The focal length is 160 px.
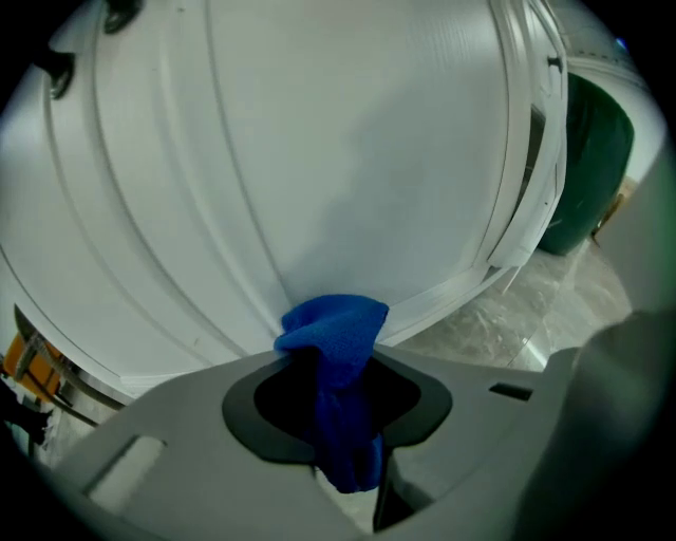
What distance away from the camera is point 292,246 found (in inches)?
2.85

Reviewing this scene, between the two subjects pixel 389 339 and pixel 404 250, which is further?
pixel 389 339

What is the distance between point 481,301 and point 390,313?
0.46 metres

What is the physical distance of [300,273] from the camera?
0.08 m

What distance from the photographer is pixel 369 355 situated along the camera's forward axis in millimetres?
76

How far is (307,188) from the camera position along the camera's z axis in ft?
0.20

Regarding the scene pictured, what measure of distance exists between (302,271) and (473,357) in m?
0.45

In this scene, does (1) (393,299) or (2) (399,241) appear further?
(1) (393,299)

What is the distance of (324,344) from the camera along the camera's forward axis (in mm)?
71

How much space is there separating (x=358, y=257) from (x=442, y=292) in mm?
132

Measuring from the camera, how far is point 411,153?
6.4 centimetres

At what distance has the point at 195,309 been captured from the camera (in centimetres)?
6.9

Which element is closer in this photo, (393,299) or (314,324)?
(314,324)

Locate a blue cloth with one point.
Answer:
(333, 336)

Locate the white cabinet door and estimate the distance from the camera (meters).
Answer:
(317, 160), 0.055 meters

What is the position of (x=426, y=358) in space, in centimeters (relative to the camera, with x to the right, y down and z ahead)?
(4.3, 4.4, 6.5)

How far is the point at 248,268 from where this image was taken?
70mm

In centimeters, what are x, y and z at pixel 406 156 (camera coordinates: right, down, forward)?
(3.3, -5.5, 6.5)

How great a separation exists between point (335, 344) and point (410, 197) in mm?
86
